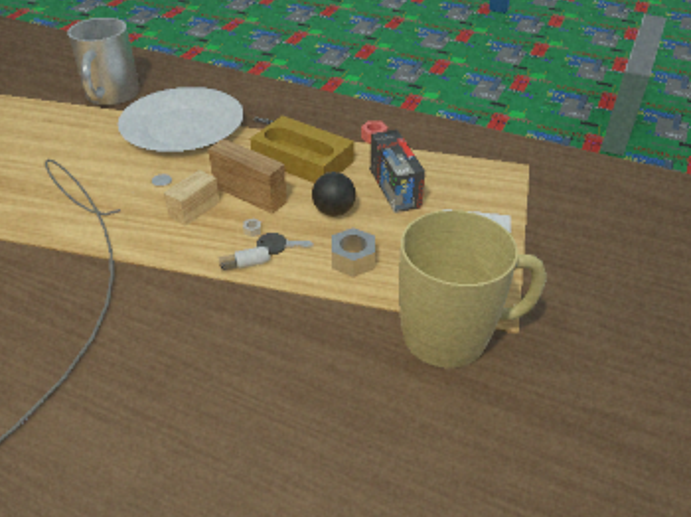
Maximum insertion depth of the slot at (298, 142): 16 mm
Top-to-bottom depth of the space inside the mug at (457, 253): 93 mm
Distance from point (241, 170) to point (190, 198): 56 mm
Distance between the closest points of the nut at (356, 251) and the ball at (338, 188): 31 mm
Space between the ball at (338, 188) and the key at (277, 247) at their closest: 34 mm
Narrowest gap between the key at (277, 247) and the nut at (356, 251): 19 mm
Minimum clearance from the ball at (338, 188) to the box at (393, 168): 35 mm
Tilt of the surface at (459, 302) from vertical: 1°
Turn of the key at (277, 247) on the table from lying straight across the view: 6°
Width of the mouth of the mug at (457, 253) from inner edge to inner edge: 78 mm
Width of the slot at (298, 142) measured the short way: 28 mm
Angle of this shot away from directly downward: 48°
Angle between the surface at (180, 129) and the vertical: 90°
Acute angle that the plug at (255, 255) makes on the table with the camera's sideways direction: 19°
